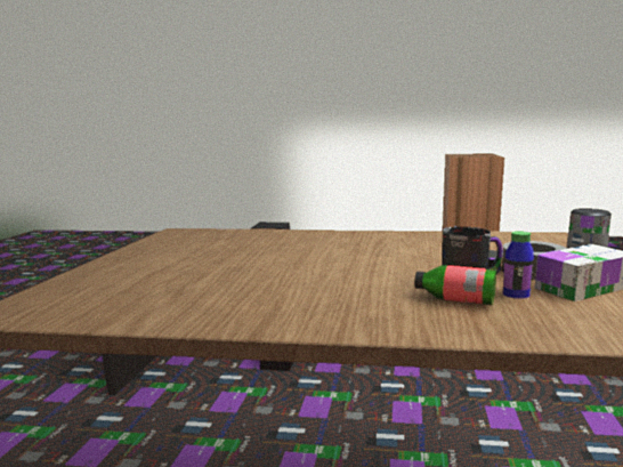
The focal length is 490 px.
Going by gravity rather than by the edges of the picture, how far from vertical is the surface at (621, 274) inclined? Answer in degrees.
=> 0 deg
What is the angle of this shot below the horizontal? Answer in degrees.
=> 12 deg
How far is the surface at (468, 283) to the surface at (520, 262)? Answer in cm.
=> 10.1 centimetres
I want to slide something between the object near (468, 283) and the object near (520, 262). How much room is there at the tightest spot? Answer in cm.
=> 2.5 centimetres
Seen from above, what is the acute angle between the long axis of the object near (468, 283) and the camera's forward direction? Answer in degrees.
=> 63 deg
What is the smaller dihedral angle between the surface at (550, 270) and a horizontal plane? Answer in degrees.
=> 90 deg
